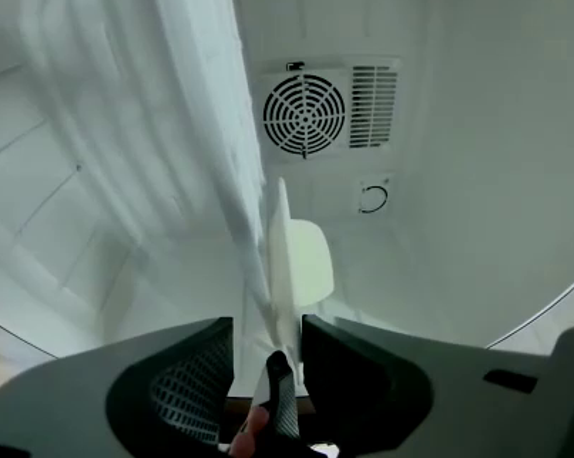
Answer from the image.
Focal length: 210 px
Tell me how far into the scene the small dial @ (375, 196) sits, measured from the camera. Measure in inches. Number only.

10.8

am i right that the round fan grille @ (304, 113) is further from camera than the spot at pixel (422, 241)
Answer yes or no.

no

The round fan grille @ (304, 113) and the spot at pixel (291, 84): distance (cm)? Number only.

2.8

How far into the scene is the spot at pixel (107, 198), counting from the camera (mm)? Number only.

212

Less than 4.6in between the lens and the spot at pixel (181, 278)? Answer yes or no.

no

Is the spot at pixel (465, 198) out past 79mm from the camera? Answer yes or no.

yes

